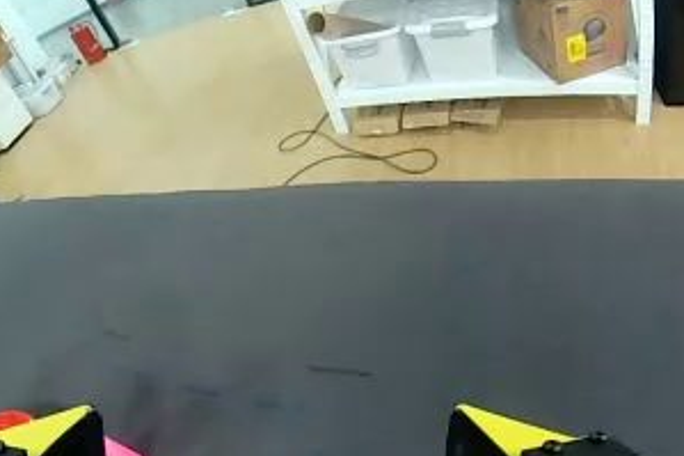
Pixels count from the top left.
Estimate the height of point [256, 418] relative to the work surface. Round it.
0cm
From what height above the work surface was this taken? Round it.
28cm
